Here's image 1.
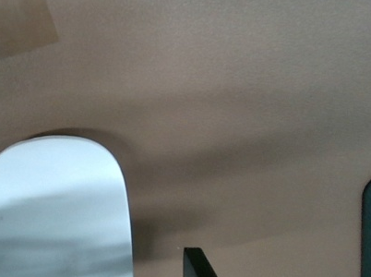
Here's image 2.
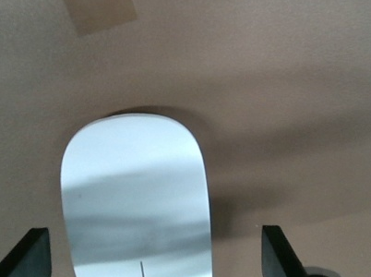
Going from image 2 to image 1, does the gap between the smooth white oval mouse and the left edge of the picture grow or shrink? Shrink
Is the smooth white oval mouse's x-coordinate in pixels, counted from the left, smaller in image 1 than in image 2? Yes
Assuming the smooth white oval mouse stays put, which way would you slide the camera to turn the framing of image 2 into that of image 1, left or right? Right
